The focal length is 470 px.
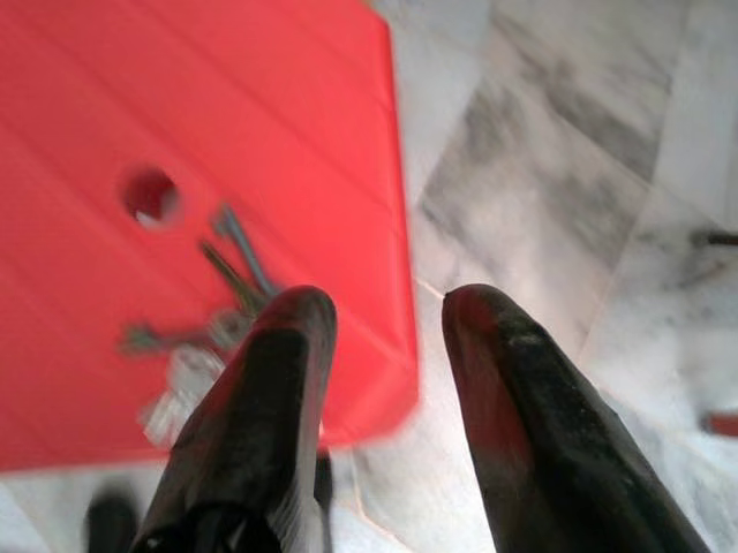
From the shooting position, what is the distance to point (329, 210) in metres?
0.244

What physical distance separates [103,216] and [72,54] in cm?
9.6

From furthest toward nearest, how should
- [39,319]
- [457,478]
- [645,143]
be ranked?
[645,143]
[457,478]
[39,319]

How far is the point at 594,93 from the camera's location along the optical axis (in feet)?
2.506

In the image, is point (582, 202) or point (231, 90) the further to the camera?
point (582, 202)

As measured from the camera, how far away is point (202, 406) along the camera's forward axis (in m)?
0.065

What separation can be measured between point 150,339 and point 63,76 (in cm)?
15.4

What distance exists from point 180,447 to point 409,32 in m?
0.815

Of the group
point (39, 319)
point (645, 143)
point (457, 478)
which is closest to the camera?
point (39, 319)

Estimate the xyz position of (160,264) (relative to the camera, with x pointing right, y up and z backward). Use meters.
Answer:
(-0.104, 0.003, -0.234)

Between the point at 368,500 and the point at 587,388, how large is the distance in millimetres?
651

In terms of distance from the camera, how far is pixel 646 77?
781mm

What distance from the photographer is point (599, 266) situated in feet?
2.323

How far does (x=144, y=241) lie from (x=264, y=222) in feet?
0.201

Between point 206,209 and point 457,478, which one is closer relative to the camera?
point 206,209

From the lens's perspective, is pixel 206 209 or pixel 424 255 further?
pixel 424 255

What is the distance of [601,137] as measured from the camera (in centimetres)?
74.8

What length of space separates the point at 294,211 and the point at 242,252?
34mm

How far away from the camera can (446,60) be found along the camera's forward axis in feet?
2.474

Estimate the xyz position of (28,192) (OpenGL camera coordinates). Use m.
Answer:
(-0.175, 0.040, -0.240)

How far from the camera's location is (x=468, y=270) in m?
0.697

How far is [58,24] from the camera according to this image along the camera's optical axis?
0.258 metres

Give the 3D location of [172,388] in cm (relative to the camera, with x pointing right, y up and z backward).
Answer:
(-9.2, -5.6, -21.9)
